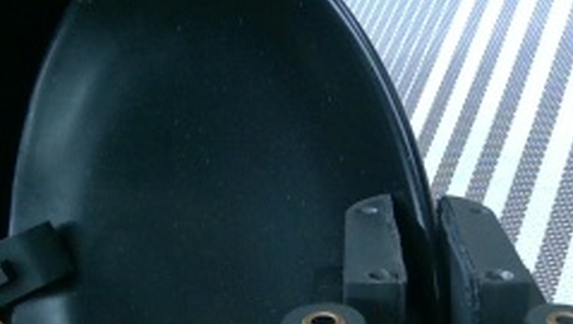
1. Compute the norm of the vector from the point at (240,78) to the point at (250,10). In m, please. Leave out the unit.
0.023
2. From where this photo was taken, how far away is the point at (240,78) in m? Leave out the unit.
0.173
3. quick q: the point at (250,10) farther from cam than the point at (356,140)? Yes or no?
Yes.
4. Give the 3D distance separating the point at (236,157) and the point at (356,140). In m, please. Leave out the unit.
0.067
